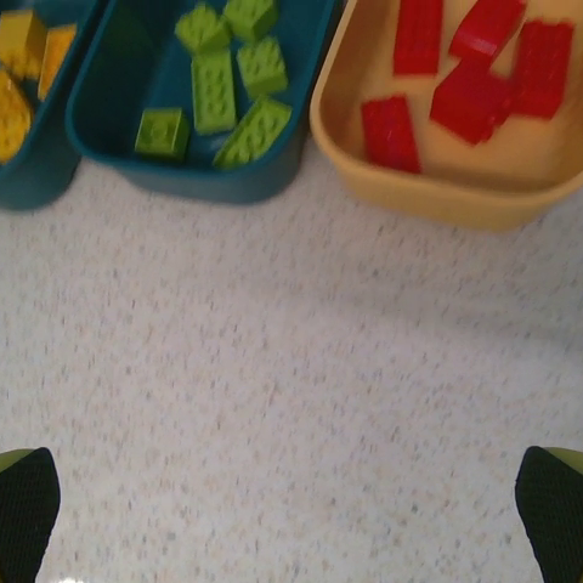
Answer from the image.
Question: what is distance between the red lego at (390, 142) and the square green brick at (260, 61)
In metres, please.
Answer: About 0.122 m.

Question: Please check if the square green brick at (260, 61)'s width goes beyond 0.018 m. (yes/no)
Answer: Yes.

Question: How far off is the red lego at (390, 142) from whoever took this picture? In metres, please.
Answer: About 0.316 m.

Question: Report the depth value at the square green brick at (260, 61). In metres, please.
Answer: About 0.355 m.

